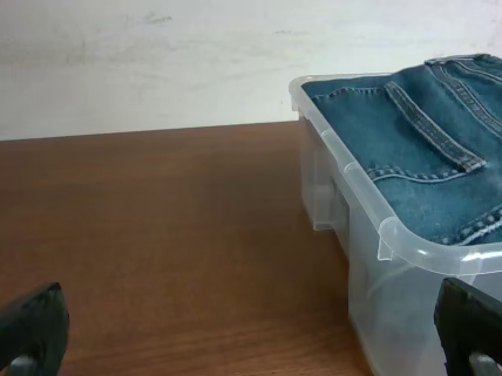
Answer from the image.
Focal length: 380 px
whats the distance to the dark denim from the gripper fingers Answer: Something like 246 millimetres.
